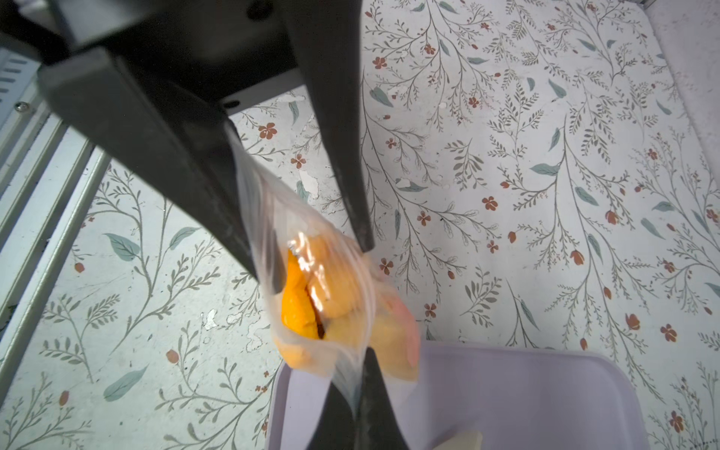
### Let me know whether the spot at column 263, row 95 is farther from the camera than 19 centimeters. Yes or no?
no

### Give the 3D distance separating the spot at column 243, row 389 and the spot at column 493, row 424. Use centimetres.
20.5 centimeters

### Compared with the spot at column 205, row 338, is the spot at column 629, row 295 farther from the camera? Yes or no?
yes

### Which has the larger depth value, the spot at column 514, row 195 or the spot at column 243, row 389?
the spot at column 514, row 195

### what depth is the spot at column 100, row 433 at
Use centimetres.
17.6 centimeters

